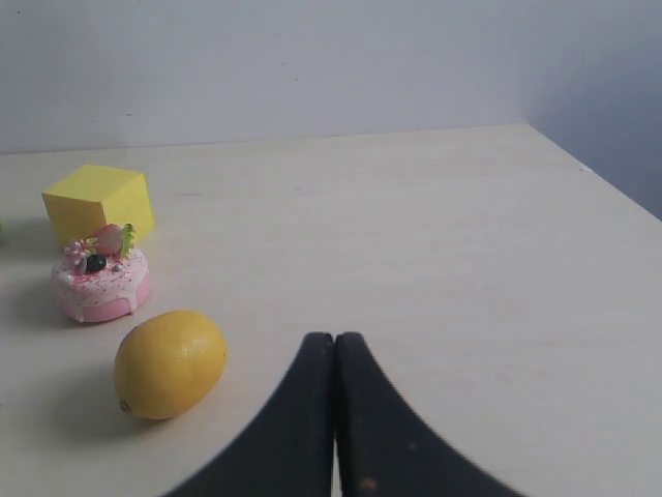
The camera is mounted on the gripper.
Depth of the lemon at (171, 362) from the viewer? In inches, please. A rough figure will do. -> 11 in
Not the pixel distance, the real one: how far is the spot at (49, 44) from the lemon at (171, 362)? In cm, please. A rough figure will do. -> 48 cm
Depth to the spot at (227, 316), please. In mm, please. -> 383 mm
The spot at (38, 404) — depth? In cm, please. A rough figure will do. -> 31 cm
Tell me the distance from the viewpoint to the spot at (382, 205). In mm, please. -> 530 mm
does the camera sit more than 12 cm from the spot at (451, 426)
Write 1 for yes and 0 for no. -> 1
